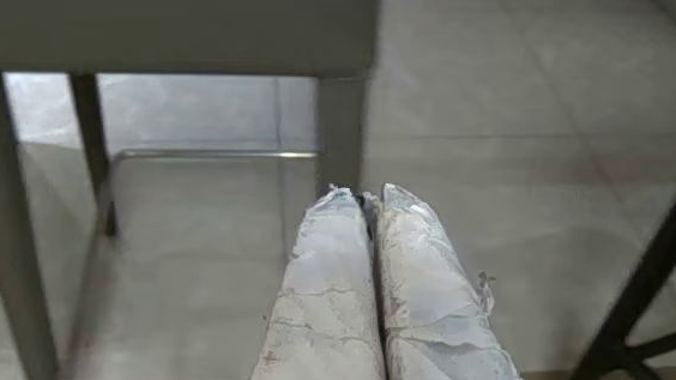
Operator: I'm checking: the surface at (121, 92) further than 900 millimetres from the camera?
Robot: yes
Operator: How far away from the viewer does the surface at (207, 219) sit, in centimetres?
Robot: Looks like 136.7 centimetres.
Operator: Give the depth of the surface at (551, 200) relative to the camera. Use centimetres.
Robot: Roughly 145.6 centimetres.
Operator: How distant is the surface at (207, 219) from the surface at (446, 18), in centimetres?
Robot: Approximately 98.3 centimetres.
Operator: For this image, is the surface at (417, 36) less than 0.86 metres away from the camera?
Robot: no
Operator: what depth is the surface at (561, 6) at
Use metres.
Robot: Approximately 2.144 metres.
